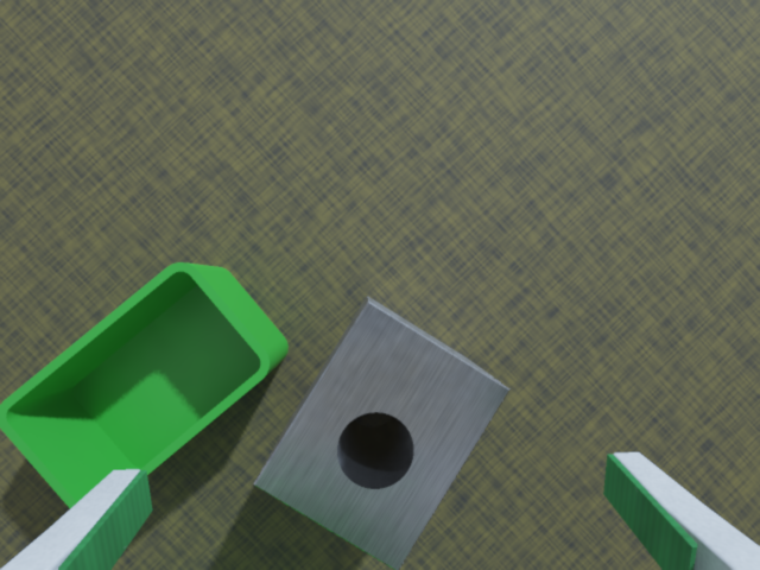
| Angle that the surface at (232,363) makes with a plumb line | 90° |
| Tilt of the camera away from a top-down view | 2° |
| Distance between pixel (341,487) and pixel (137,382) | 4.0in |
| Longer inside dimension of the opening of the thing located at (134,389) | 3.0in |
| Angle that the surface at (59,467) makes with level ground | 90° |
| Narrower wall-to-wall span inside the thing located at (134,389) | 1.7in |
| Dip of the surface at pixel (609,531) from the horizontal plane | 0° |
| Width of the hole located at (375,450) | 0.9in |
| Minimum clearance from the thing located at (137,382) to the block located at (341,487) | 0.6in |
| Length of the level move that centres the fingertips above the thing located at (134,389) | 3.2in |
